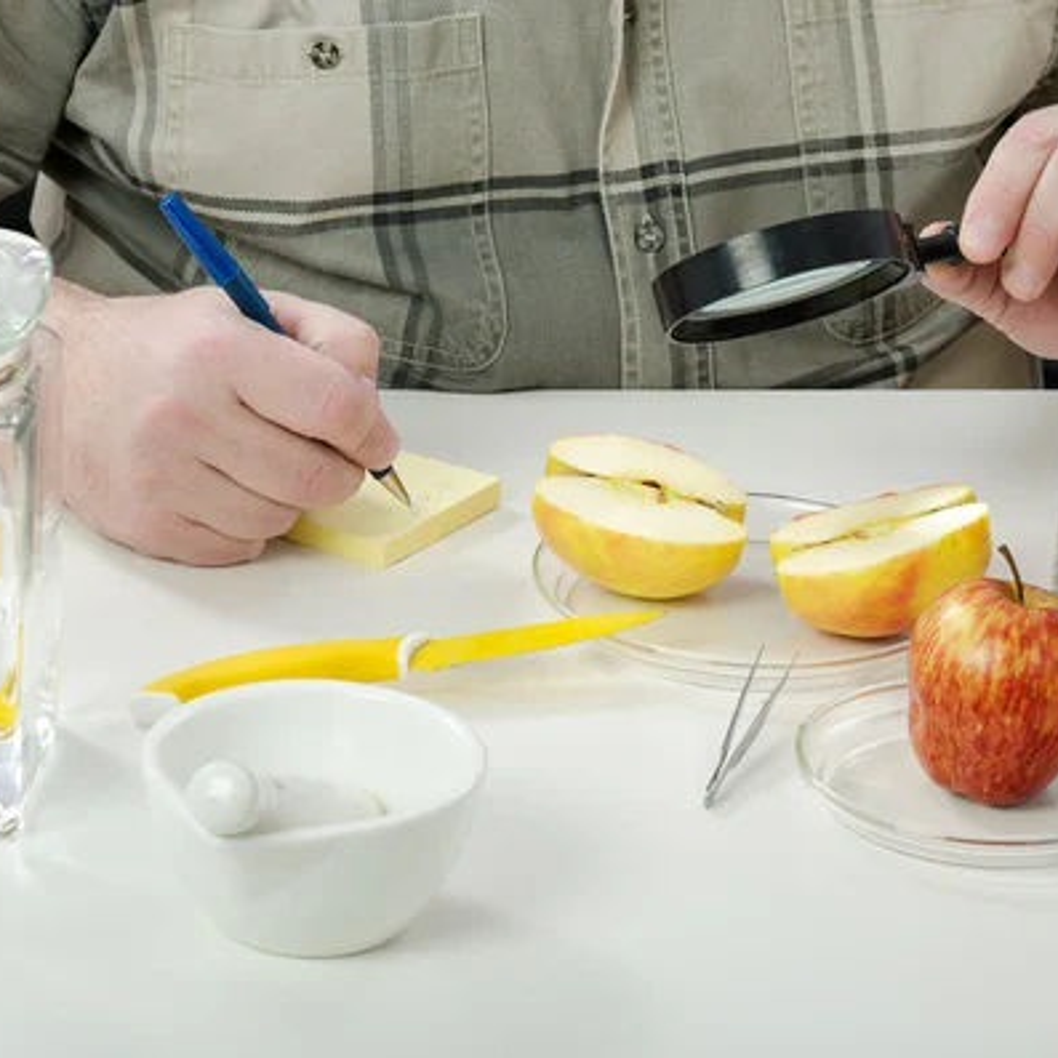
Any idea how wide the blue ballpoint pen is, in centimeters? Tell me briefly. Measured across, the blue ballpoint pen comes to 1.0 cm.
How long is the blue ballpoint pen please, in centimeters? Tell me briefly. Taking its longest dimension, the blue ballpoint pen measures about 14.5 cm.
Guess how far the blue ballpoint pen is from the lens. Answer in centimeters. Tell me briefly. The distance between the lens and the blue ballpoint pen is 125.7 cm.
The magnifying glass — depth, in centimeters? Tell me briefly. The magnifying glass appears at a camera distance of 121.7 cm.
